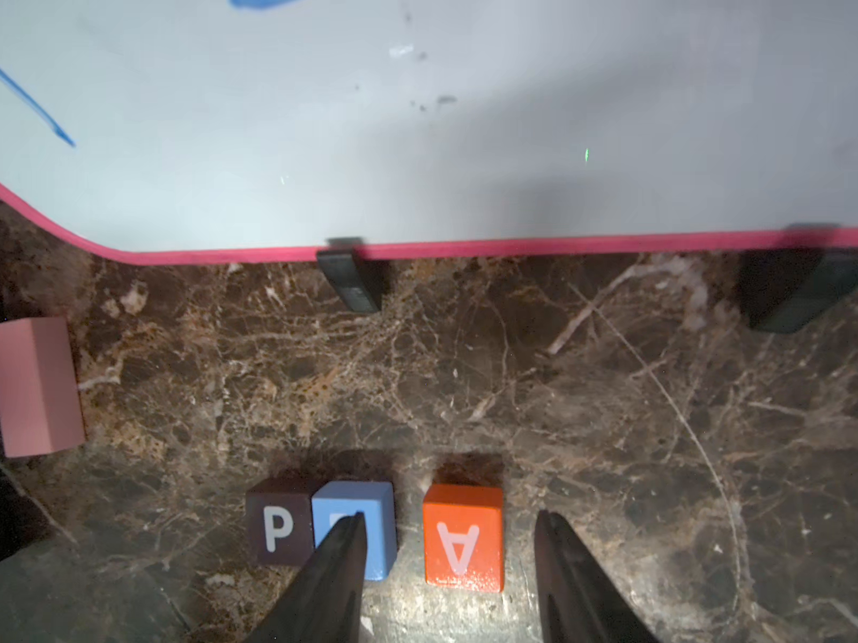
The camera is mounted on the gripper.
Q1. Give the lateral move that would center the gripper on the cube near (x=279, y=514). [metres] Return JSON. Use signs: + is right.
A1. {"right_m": -0.068}

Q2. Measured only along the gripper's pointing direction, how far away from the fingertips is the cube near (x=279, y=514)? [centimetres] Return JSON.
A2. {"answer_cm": 3.7}

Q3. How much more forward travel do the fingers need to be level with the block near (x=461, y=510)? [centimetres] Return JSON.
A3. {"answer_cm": 2.8}

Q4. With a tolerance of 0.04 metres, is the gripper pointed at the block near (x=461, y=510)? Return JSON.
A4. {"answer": true}

